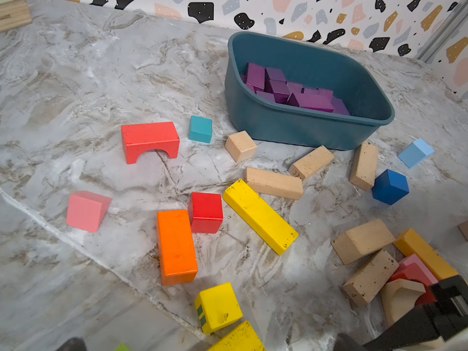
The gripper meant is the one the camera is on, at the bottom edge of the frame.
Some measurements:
### Which is closer to the gripper's jaws: the red arch block at (145, 138), or the yellow bar at (259, 215)?
the yellow bar

